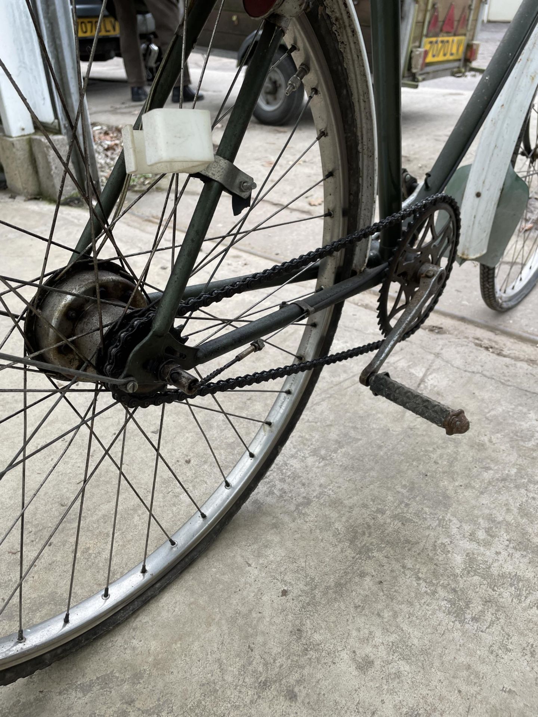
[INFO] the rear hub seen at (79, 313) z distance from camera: 91cm
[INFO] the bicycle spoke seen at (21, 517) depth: 95cm
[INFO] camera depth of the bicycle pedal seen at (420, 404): 104cm
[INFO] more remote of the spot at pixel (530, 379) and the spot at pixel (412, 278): the spot at pixel (530, 379)
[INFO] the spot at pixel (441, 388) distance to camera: 138cm
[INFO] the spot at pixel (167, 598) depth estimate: 104cm
